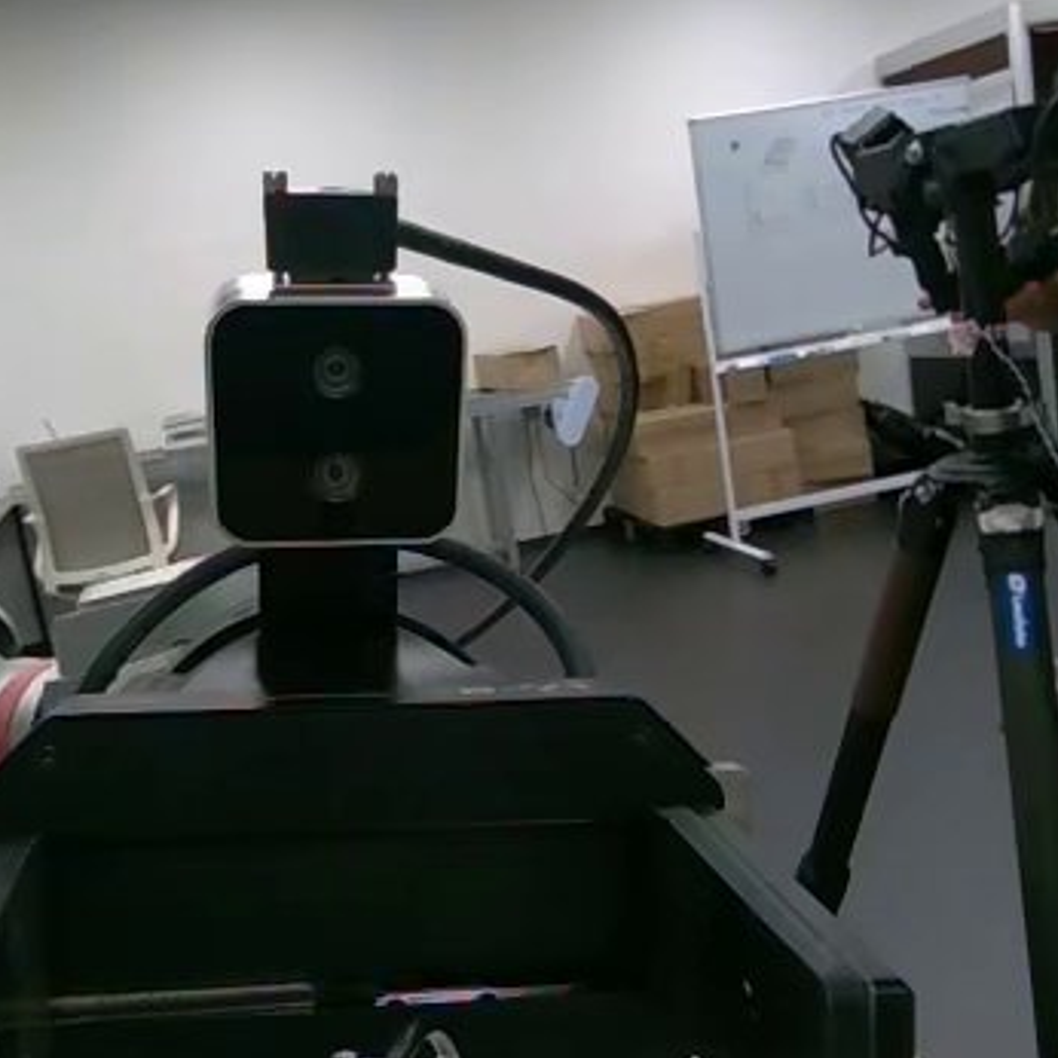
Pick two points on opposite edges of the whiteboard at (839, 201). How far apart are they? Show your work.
Actual size ≈ 84.8 cm
Endpoints: (823, 101), (860, 328)
Apparent size = sqrt((860 - 823)^2 + (328 - 101)^2) = 230 px
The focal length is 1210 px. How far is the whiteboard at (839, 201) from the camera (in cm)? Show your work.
Distance = focal length * actual size / apparent size = 1210 * 84.8 / 230 = 446.1 cm
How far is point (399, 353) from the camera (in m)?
0.193
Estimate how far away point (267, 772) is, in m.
0.177
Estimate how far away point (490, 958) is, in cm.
18.2
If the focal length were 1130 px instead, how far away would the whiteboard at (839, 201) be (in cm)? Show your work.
Distance = focal length * actual size / apparent size = 1130 * 84.8 / 230 = 416.6 cm
